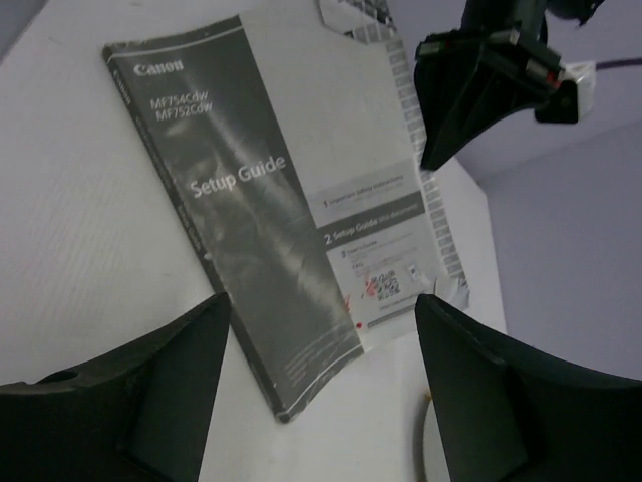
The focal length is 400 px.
Figure out whether the point at (161, 331) or the point at (131, 251) is nearer the camera.
Options: the point at (161, 331) | the point at (131, 251)
the point at (161, 331)
what is distance of the point at (434, 336) to the camera
Options: 226 millimeters | 68 millimeters | 124 millimeters | 411 millimeters
124 millimeters
120 millimeters: is the point at (151, 88) farther than that from the camera?
Options: Yes | No
Yes
Estimate how far the point at (432, 160) lies from the point at (161, 331) in the physical scene.
Options: 139 millimeters | 637 millimeters | 384 millimeters | 231 millimeters
231 millimeters
How far would I have to move to get from the point at (559, 76) to the point at (131, 251) in a straight line?
Options: 1590 millimeters | 549 millimeters | 934 millimeters | 322 millimeters
322 millimeters
depth of the point at (432, 160)
Options: 284 millimeters | 189 millimeters
284 millimeters
In the actual world, the point at (151, 88) is how far from the point at (434, 336)?
Options: 231 millimeters | 119 millimeters
231 millimeters
depth of the point at (139, 327)
Options: 206 millimeters | 405 millimeters | 53 millimeters | 105 millimeters
206 millimeters
